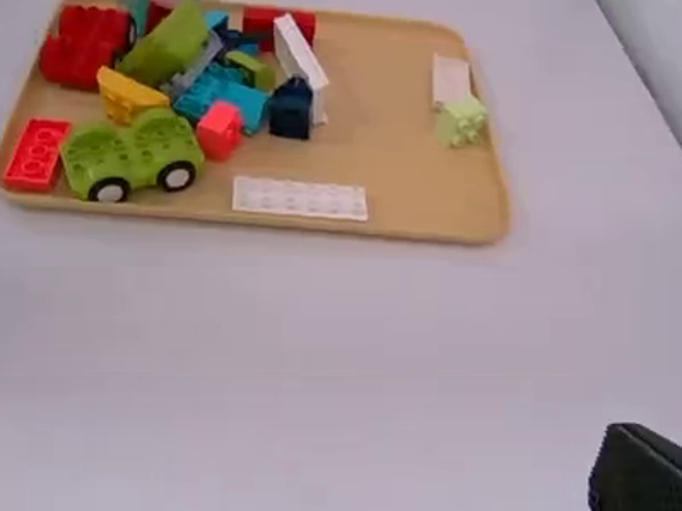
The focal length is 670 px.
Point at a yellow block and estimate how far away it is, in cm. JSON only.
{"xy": [132, 98], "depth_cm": 50.1}
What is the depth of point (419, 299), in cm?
44.8
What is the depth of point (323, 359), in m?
0.412
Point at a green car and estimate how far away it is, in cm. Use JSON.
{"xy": [129, 159], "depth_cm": 46.5}
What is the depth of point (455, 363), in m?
0.419
